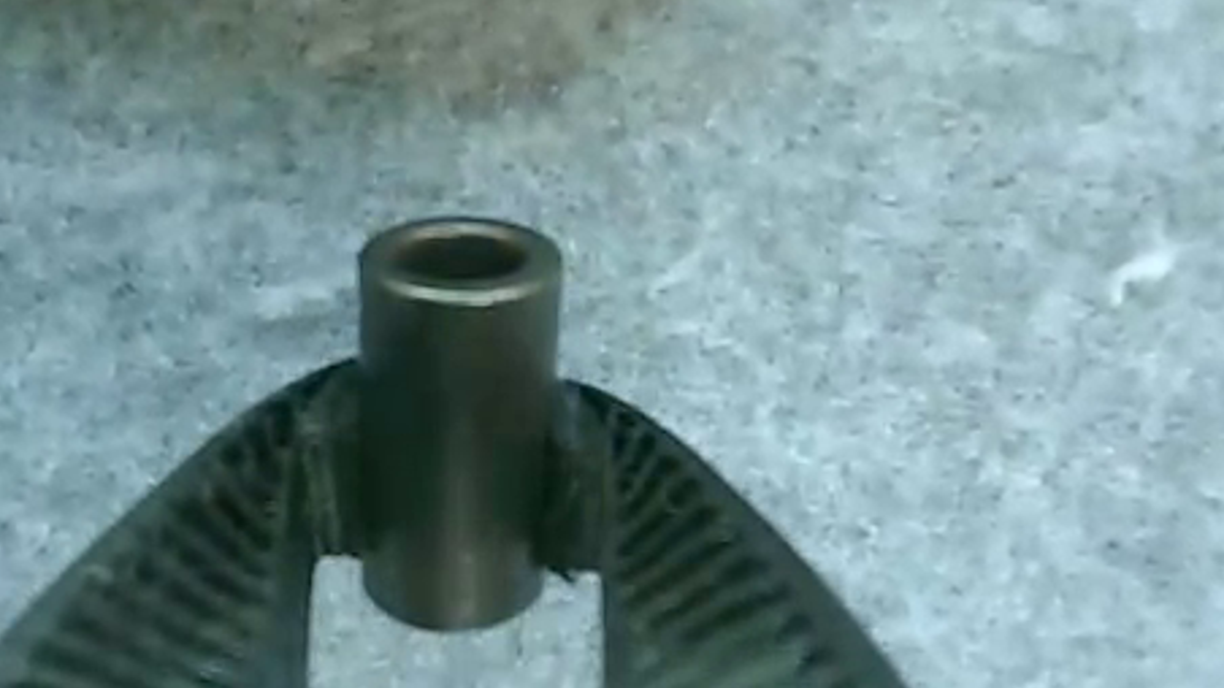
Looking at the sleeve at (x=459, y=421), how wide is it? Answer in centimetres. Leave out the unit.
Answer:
2.0
